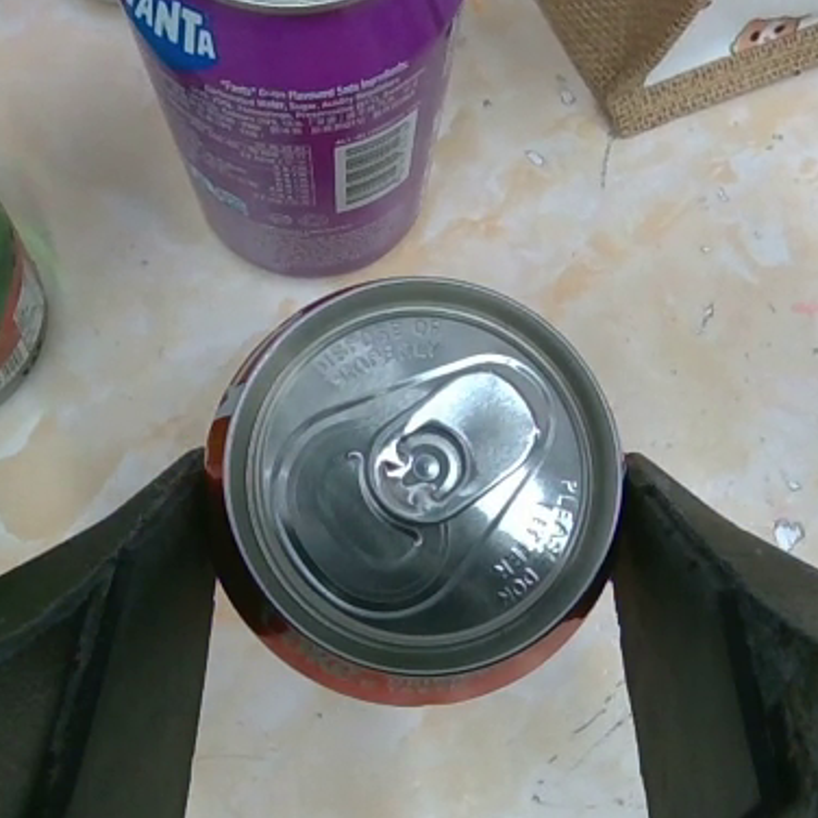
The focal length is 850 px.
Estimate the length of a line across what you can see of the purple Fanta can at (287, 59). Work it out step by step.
Physical size ~ 5.6 cm
Edge pixels: (144, 59), (449, 59)
Apparent size = 449 - 144 = 305 px
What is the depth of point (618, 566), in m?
0.094
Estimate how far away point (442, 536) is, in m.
0.117
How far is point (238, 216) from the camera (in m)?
0.205
